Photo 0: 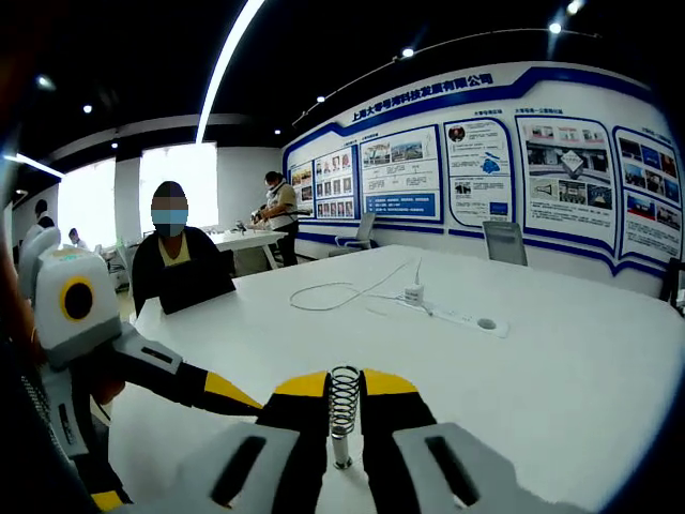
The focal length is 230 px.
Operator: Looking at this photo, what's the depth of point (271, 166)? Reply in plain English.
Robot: Point (271, 166) sits about 4.39 m away.
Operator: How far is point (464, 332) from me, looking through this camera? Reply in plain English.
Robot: I'd say 0.34 m.
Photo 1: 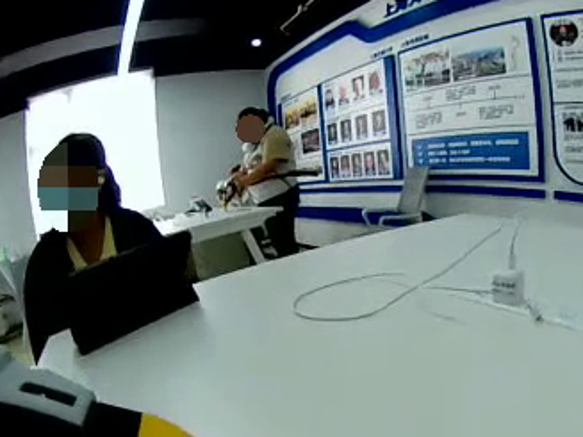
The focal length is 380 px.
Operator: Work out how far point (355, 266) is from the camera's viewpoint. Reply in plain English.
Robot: Somewhere near 0.67 m.
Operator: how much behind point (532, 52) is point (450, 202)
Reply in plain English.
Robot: 0.80 m farther.
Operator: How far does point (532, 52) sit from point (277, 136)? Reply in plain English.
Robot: It's about 1.76 m.
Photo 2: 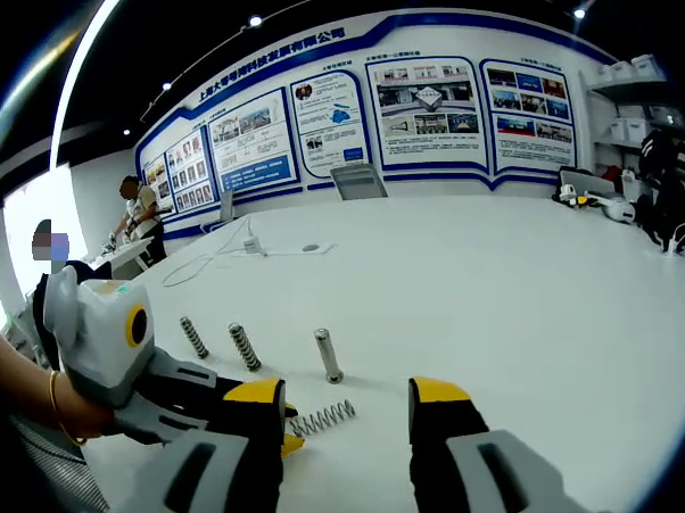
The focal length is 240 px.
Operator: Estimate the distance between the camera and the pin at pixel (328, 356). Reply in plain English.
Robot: Looks like 0.19 m.
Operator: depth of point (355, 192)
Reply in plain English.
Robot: 1.51 m or so.
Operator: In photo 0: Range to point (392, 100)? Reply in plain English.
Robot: Roughly 2.16 m from the viewpoint.
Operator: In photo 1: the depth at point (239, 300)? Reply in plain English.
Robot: Roughly 0.58 m.
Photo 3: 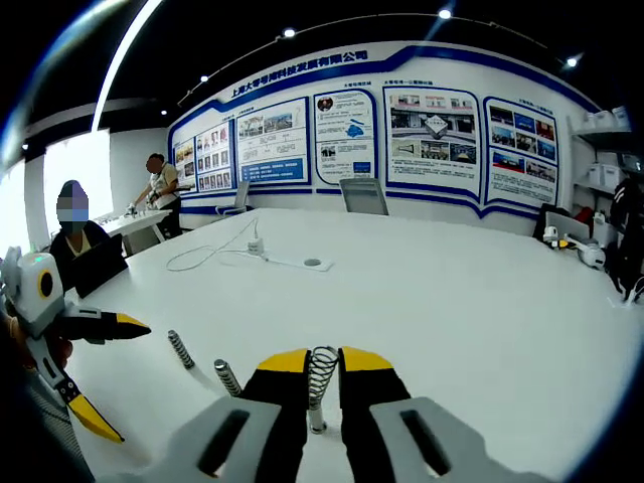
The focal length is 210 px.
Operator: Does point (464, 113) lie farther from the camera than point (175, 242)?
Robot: yes
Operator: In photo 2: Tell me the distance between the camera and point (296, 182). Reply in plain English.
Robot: About 2.38 m from the camera.
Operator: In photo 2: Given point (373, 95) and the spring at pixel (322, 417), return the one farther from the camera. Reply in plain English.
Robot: My answer is point (373, 95).
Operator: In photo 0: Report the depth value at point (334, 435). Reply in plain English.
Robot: About 0.12 m from the camera.
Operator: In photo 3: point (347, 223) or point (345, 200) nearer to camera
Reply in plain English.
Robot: That's point (347, 223).
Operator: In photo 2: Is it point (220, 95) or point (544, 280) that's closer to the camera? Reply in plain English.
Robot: Point (544, 280) is nearer.
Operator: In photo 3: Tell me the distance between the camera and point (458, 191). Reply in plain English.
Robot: 1.69 m, roughly.
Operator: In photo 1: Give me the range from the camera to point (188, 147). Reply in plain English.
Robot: Close to 4.55 m.
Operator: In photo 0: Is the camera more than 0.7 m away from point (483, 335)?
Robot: no
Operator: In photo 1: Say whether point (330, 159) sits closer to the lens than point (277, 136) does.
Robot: no
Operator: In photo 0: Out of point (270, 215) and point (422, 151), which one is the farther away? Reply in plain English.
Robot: My answer is point (270, 215).
